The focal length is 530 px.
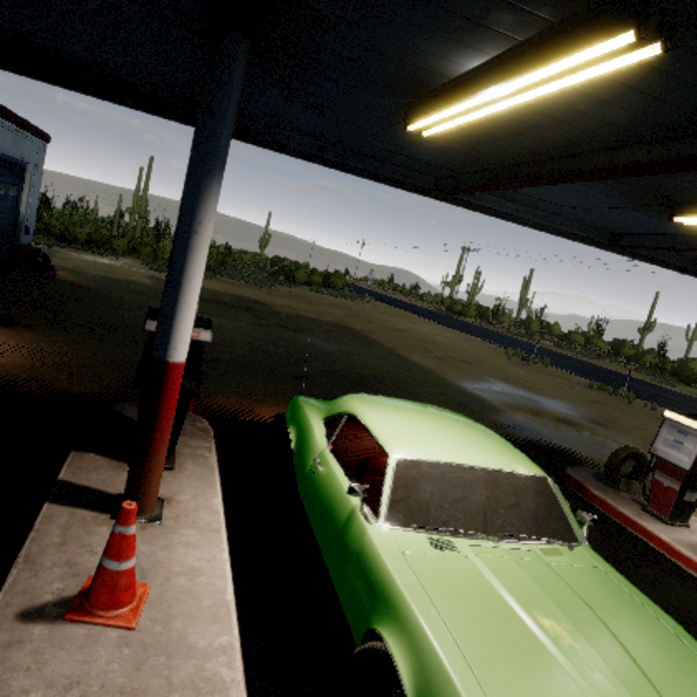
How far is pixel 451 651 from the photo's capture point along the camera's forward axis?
8.77 feet

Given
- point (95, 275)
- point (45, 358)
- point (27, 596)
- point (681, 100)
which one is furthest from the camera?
point (95, 275)

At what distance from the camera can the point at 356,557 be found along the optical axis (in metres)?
3.55

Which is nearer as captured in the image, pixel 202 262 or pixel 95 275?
pixel 202 262

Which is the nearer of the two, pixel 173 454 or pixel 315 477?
pixel 315 477

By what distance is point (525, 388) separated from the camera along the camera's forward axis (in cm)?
1808

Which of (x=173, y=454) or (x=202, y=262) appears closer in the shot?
(x=202, y=262)

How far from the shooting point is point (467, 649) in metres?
2.71

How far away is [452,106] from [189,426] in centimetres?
472

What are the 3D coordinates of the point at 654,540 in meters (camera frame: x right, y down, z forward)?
(4.06, 2.55, 7.25)

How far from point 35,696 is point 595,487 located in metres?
7.99

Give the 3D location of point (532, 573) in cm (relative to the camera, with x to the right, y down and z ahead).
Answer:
(119, 147, 353)

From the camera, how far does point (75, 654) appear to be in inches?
116

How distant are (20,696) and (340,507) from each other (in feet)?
7.21

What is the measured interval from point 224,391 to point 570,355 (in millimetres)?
35411

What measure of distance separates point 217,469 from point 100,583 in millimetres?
2493

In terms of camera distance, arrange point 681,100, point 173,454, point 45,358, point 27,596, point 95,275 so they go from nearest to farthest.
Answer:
point 27,596 < point 681,100 < point 173,454 < point 45,358 < point 95,275

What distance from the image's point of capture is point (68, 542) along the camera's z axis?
3.87 m

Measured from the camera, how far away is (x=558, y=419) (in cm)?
1406

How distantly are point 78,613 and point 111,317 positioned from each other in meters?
11.1

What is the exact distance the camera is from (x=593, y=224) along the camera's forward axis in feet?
30.5

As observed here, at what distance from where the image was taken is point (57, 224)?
38854mm

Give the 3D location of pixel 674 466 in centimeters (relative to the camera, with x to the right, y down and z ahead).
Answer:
(451, 163, 755)
